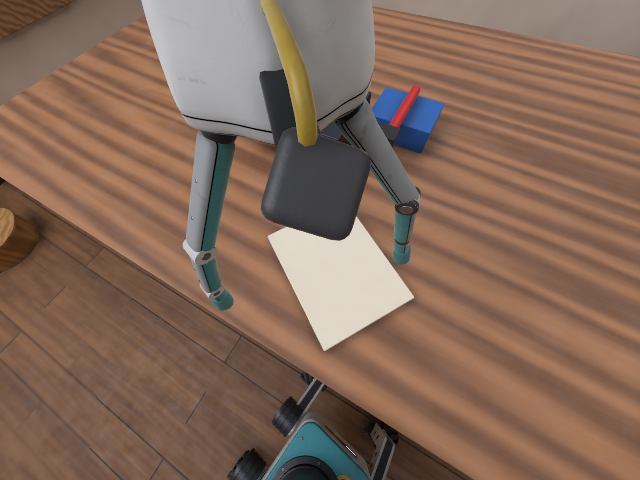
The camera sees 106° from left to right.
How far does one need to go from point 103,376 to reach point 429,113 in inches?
63.44

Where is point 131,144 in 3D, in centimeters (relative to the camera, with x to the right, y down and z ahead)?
(-41.2, -20.9, 52.7)

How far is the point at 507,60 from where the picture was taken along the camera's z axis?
589 mm

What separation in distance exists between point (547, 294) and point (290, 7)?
1.520 feet

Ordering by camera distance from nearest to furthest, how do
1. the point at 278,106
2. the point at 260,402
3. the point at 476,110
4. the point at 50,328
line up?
the point at 278,106
the point at 476,110
the point at 260,402
the point at 50,328

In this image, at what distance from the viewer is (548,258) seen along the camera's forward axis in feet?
1.22

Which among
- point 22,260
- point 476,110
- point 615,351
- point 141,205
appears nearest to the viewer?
point 615,351

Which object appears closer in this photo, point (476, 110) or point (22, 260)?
point (476, 110)

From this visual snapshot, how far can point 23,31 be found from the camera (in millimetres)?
1488

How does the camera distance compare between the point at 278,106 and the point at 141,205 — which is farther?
the point at 141,205

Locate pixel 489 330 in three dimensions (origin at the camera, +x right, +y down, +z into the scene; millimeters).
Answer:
(233, 125, 332)

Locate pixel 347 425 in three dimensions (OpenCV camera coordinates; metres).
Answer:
(0.112, 0.754, 0.981)

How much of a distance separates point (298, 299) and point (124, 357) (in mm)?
1268

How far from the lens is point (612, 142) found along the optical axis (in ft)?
1.52

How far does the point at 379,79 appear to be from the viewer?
22.89 inches

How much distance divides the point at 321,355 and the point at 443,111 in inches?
21.50

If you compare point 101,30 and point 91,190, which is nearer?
point 91,190

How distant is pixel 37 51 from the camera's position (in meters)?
1.57

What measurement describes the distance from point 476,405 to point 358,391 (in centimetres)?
14.4

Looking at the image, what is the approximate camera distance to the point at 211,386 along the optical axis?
3.494ft

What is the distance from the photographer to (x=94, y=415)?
104.0 cm

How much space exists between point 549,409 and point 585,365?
7.9cm

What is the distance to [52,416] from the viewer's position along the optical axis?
1.05 metres
